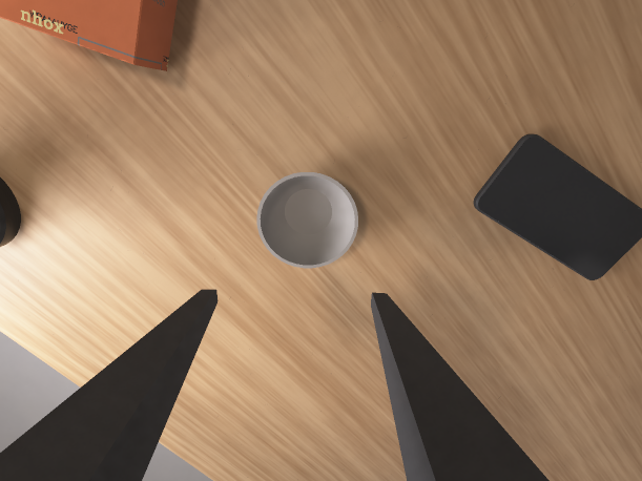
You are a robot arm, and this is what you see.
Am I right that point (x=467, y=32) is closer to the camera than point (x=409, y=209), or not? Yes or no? yes
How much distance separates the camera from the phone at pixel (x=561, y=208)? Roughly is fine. about 320 millimeters
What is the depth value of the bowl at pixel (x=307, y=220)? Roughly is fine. about 325 millimeters
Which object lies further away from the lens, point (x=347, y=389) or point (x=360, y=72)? point (x=347, y=389)
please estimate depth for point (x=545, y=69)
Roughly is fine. about 284 millimeters
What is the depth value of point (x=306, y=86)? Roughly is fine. about 286 millimeters
